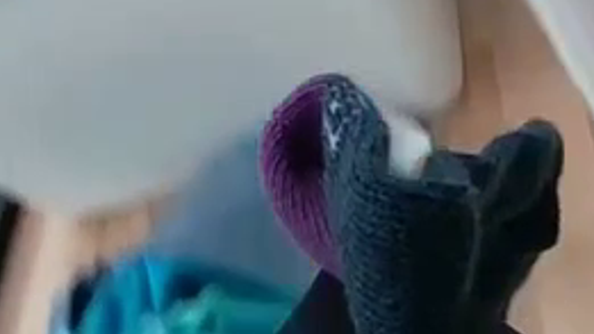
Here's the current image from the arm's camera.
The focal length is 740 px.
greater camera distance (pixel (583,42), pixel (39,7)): Pixel (39,7).
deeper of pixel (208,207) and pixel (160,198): Pixel (160,198).
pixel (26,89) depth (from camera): 0.427m.
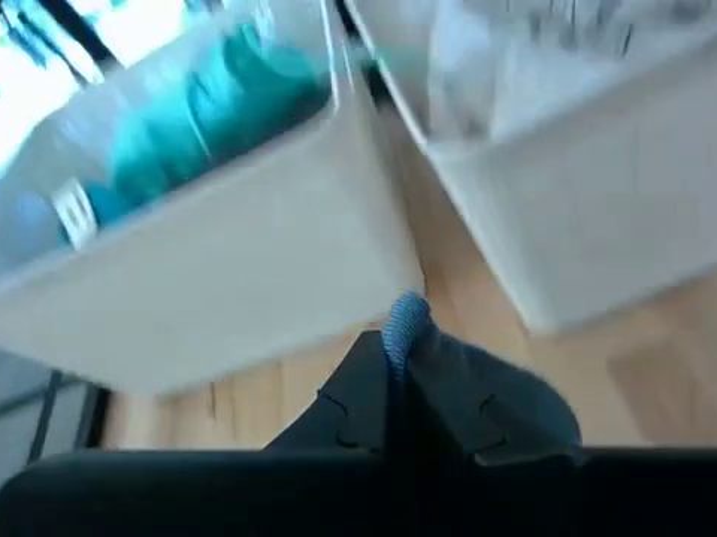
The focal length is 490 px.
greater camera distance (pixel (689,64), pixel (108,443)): Pixel (108,443).
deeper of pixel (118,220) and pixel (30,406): Pixel (30,406).
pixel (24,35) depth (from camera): 3.285m.
